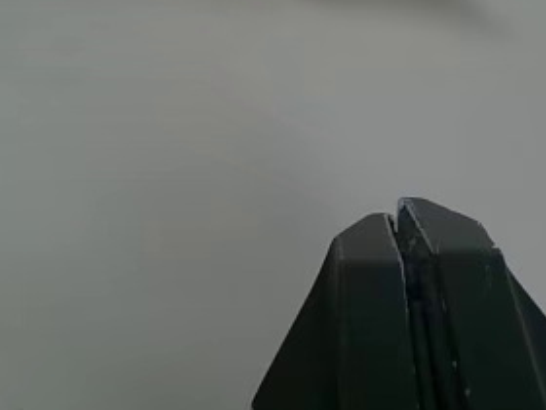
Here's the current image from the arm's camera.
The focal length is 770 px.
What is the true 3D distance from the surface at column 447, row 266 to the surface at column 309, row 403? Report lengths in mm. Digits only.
18
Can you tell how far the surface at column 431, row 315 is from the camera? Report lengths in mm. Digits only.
69
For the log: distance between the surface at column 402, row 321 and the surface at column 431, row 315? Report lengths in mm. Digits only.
3
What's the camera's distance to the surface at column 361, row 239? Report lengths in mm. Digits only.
80
